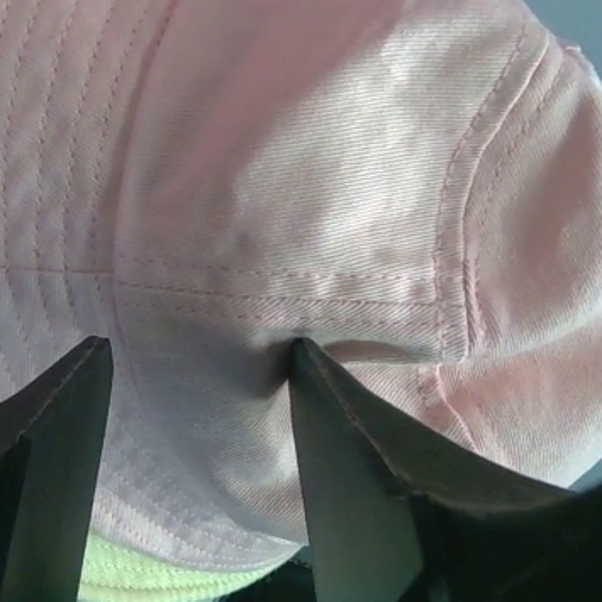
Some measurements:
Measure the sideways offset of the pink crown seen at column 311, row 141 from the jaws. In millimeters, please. 22 mm right
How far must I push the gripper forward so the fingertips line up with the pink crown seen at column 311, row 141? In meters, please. ~0.017 m
